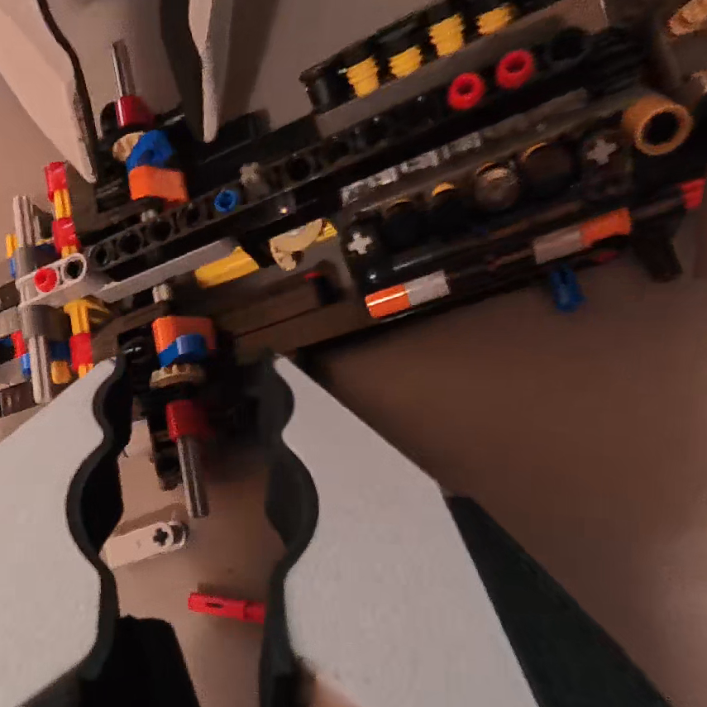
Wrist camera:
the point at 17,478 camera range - 3.4 inches
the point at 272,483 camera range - 4.1 inches
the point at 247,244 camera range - 5.9 inches
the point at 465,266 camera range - 5.4 inches
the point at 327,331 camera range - 5.9 inches
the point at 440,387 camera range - 6.2 inches
